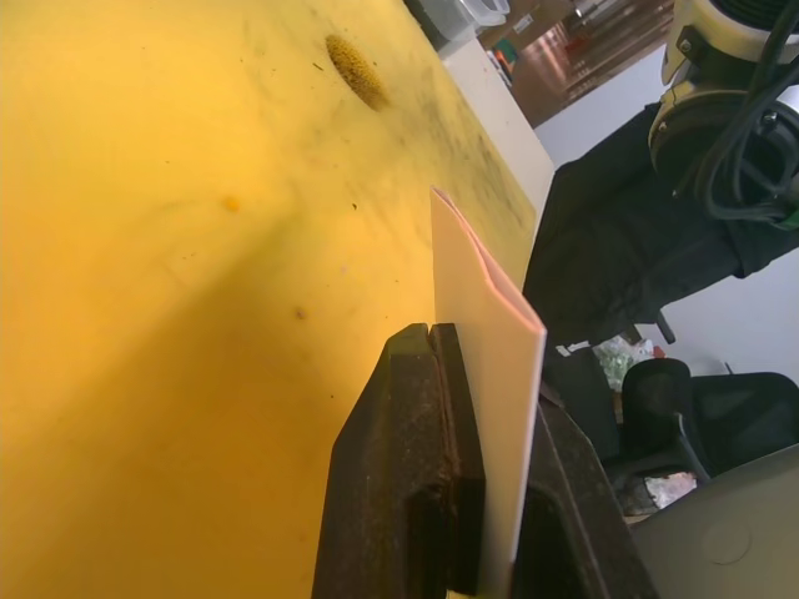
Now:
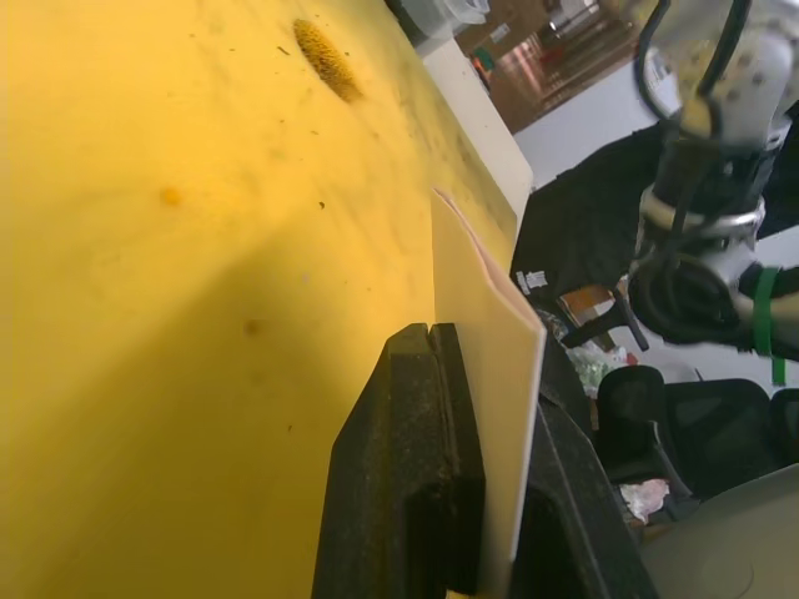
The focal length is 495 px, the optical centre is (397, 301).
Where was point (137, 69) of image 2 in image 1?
[199, 94]
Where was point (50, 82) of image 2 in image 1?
[136, 112]
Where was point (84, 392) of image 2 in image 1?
[174, 363]
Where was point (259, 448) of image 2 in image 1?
[307, 414]
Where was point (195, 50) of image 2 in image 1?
[244, 73]
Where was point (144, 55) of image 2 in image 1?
[204, 81]
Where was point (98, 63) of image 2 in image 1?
[169, 92]
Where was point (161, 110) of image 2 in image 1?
[219, 129]
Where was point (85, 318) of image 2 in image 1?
[172, 305]
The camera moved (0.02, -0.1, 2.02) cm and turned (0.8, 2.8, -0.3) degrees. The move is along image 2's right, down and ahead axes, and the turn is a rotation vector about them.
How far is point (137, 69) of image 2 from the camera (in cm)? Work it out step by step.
Match in image 1: (199, 94)
Lens distortion: small
Without the rotation = (199, 94) rotated by (-0.8, -2.8, 0.3) degrees = (173, 97)
Parallax in x = 173 - 137 = 36 px
Pixels from centre = 173 - 397 = -224 px
Depth = (focal length × move right - pixels from centre × move ahead) / parallax = (495 × 0.02 - (-224) × 2.02) / 36 = (9.9 - (-452.48)) / 36 = 462.38 / 36 = 12.8 cm
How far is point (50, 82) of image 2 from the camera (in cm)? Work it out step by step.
Match in image 1: (136, 112)
Lens distortion: small
Without the rotation = (136, 112) rotated by (-0.8, -2.8, 0.3) degrees = (107, 113)
Parallax in x = 107 - 50 = 57 px
Pixels from centre = 107 - 397 = -290 px
Depth = (focal length × move right - pixels from centre × move ahead) / parallax = (495 × 0.02 - (-290) × 2.02) / 57 = (9.9 - (-585.8)) / 57 = 595.7 / 57 = 10.5 cm
